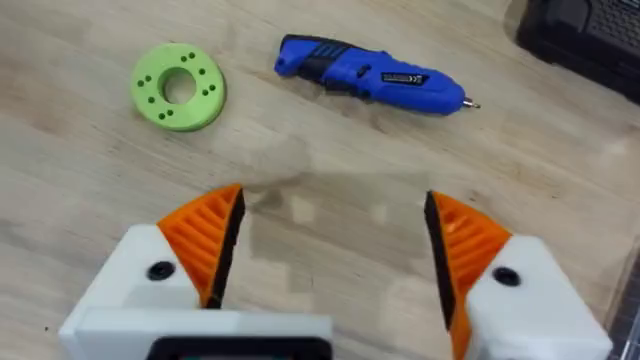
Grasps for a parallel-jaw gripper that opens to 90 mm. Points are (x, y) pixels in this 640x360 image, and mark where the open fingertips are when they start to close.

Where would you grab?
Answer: [[361, 110], [378, 45]]

